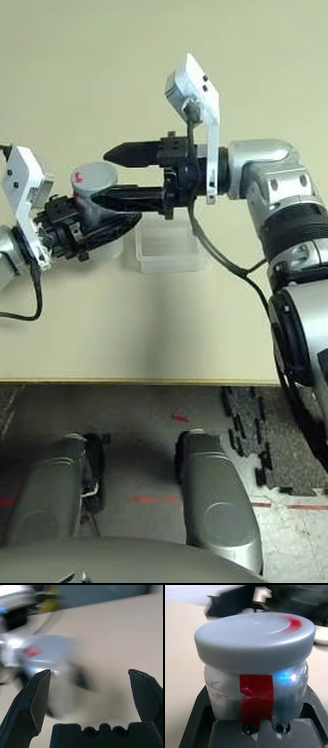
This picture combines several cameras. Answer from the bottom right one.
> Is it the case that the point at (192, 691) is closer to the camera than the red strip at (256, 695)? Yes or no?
no
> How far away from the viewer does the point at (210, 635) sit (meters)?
0.065
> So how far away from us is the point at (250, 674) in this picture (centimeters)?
6.1
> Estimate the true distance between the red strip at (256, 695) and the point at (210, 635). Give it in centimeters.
3.7
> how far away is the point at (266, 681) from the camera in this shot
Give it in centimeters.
6.2
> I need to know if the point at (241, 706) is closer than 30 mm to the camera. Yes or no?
no
